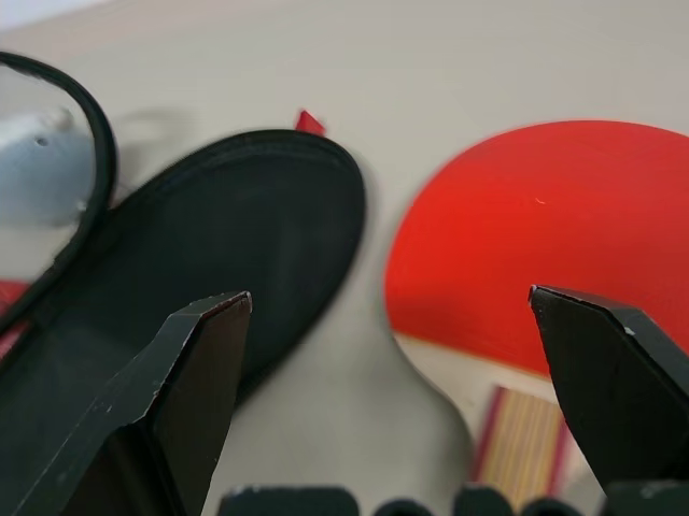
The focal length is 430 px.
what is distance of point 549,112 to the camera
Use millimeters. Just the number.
221
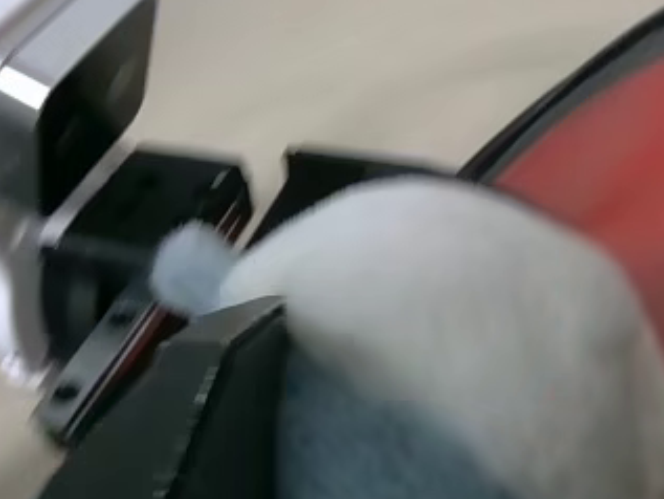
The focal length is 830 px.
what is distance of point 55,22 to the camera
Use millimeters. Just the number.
147
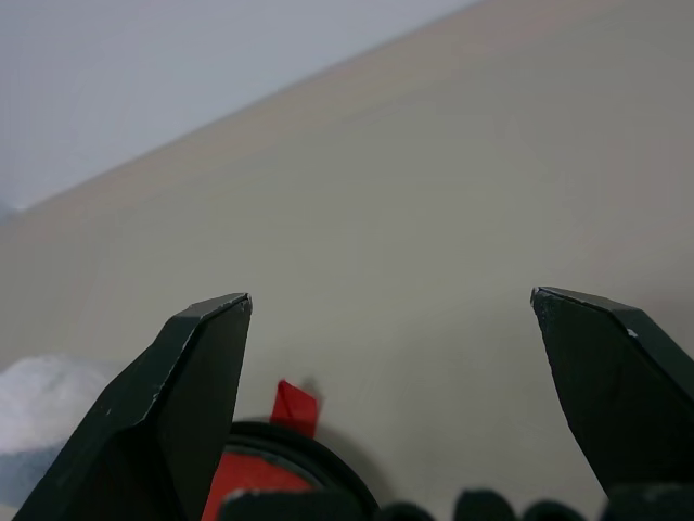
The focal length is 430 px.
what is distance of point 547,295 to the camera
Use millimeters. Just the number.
97
